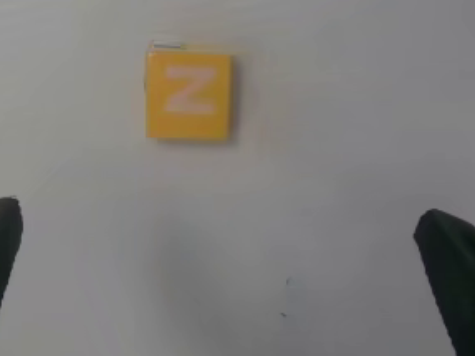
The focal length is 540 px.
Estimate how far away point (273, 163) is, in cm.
20.9
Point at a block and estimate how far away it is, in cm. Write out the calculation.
Pixel: (189, 72)
Edge pixels: (187, 139), (189, 46)
Size in the image = sqrt((189 - 187)**2 + (139 - 46)**2) = 93 px
Actual size ~ 3.1 cm
Distance = focal length * actual size / size in the image = 540 * 3.1 / 93 = 18.0 cm
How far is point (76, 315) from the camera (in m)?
0.23
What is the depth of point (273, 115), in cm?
20.3
